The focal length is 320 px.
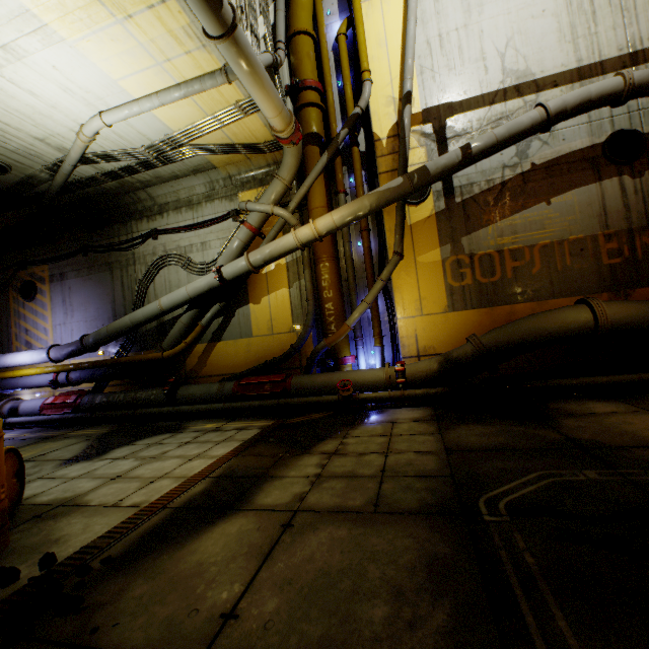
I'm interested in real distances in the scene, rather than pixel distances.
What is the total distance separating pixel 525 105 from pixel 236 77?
6.95m

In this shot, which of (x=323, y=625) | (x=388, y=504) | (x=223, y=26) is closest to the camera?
(x=323, y=625)

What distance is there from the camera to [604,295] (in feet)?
24.7

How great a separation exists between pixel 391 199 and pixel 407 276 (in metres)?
2.04

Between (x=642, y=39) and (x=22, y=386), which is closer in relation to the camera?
(x=642, y=39)

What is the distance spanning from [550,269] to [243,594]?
29.0 feet

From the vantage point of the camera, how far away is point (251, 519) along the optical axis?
9.94ft

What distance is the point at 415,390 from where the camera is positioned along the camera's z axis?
7020mm

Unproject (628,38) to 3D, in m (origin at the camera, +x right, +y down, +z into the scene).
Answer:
(7.05, -6.65, 7.54)

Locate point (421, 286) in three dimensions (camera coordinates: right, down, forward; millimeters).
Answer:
(2569, -1009, 8609)

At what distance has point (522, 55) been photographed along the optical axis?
8.10 metres

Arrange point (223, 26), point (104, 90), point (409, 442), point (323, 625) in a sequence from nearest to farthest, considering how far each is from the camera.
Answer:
point (323, 625) → point (409, 442) → point (223, 26) → point (104, 90)

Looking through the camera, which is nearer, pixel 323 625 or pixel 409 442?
pixel 323 625

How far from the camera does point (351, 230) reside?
9594 millimetres

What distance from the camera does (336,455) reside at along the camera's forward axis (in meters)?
4.45

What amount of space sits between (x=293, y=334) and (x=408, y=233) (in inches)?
167

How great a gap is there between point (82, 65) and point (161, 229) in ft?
16.6

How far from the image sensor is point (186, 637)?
184cm

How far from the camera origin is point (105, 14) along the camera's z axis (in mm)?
5188

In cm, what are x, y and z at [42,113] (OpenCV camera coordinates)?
(-609, -456, 700)

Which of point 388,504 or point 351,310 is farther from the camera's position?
point 351,310

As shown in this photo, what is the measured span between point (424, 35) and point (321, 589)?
38.9ft

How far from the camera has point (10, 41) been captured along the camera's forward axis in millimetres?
5426
